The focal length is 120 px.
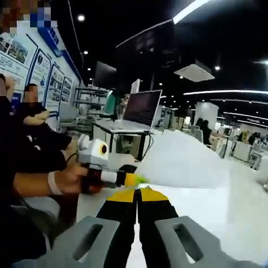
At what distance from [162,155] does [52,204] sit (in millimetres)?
383

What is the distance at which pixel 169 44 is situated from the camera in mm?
503

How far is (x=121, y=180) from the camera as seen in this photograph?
9.14 inches

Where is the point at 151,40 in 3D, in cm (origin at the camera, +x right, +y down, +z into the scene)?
(10.9, -60.4, 57.4)

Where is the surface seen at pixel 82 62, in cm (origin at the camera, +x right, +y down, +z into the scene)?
(-205.7, -284.3, 369.5)

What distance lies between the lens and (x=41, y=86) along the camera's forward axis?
1.56 metres

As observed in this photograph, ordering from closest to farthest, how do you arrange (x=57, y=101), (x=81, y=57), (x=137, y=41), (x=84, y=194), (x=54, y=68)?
1. (x=84, y=194)
2. (x=137, y=41)
3. (x=54, y=68)
4. (x=57, y=101)
5. (x=81, y=57)

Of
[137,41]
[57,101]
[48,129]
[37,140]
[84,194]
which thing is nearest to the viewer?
[84,194]

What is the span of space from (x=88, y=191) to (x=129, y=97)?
810mm

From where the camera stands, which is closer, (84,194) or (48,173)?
(48,173)

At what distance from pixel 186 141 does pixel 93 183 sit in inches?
9.91

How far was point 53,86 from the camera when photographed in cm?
212.3

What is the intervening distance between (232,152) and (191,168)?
5896 millimetres

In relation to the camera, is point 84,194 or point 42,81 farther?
point 42,81

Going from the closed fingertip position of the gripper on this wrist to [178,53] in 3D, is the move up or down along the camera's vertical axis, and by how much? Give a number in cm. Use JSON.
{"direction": "up", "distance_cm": 49.1}

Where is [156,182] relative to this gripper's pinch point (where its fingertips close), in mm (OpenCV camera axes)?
(34, 49, 112)

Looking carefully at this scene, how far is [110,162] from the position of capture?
503 millimetres

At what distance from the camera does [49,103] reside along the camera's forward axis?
2.14 metres

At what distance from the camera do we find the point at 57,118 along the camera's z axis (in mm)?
2787

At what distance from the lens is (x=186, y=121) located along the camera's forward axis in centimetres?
440.2

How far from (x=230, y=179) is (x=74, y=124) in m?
3.47

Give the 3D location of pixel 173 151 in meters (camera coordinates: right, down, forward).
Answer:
(0.095, 0.041, 0.268)

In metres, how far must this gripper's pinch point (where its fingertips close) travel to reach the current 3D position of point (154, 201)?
0.05

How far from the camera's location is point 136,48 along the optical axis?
68.9cm

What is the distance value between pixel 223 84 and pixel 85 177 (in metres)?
4.90

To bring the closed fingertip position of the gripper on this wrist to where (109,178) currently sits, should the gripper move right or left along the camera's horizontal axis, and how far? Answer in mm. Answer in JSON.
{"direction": "left", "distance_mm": 66}

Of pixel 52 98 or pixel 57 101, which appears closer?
pixel 52 98
